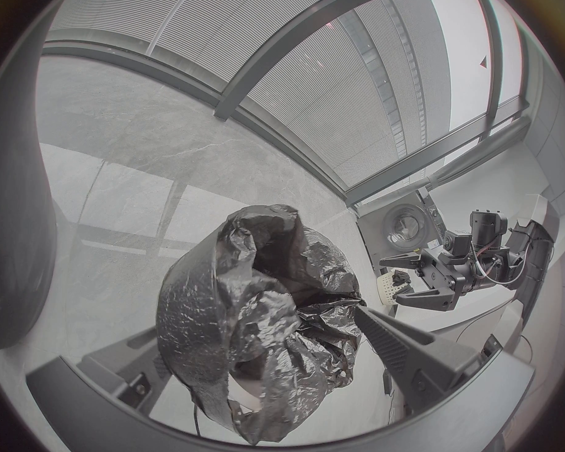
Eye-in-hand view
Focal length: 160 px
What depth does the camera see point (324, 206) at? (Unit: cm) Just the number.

107

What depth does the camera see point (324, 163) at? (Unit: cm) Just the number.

119

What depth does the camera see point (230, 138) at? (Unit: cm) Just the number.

60

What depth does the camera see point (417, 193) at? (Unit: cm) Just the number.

120

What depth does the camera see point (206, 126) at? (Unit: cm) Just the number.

52

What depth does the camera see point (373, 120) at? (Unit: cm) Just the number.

85

